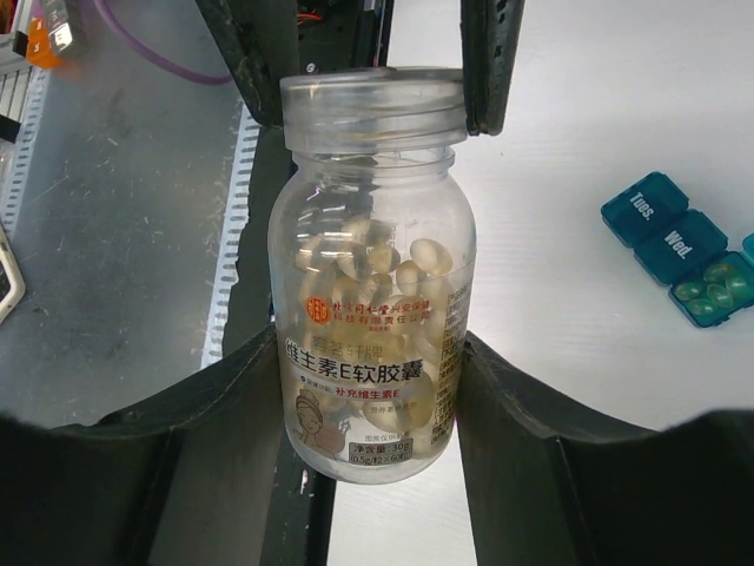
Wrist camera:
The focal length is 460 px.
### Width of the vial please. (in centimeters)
The true width of the vial is 4.8 centimetres.

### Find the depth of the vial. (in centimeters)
The estimated depth of the vial from the camera is 9.4 centimetres.

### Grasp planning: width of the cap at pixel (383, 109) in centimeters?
Measured across, the cap at pixel (383, 109) comes to 1.5 centimetres.

